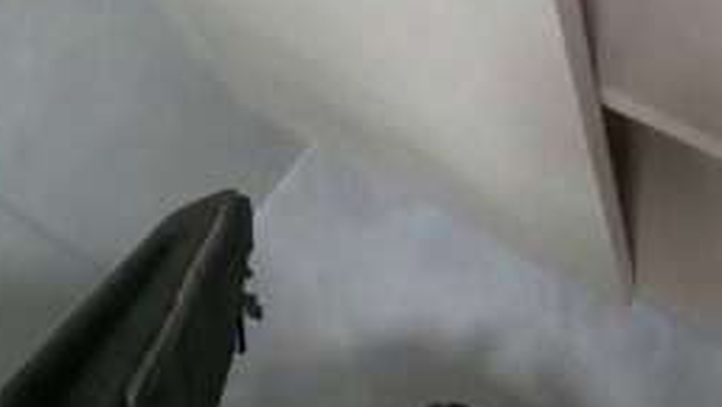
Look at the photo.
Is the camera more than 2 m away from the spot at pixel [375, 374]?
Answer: No
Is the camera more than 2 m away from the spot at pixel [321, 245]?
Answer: No
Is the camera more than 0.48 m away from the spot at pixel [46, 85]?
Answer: Yes
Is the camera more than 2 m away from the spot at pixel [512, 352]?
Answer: No
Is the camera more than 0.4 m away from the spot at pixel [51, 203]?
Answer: Yes
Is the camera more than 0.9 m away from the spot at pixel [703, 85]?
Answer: No
